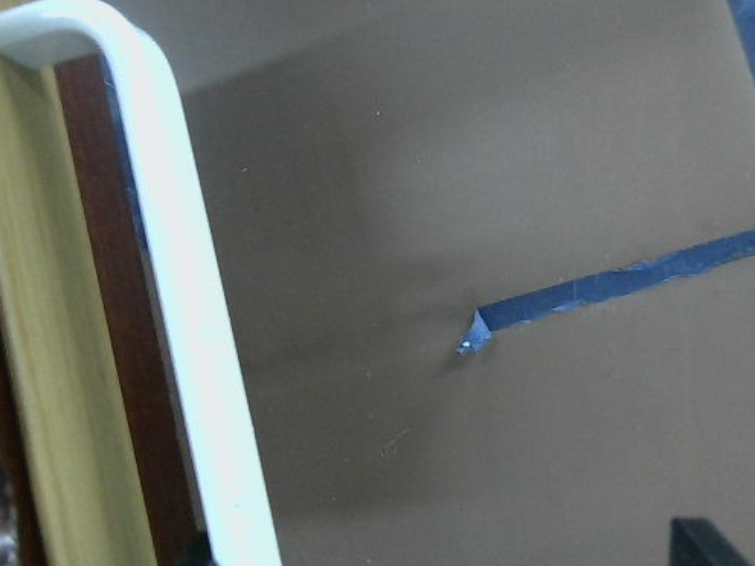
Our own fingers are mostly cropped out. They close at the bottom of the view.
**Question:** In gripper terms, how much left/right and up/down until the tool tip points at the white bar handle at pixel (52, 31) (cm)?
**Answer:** 8.4 centimetres to the left / 11.3 centimetres up

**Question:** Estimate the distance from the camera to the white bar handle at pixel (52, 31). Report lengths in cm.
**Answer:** 14.7 centimetres

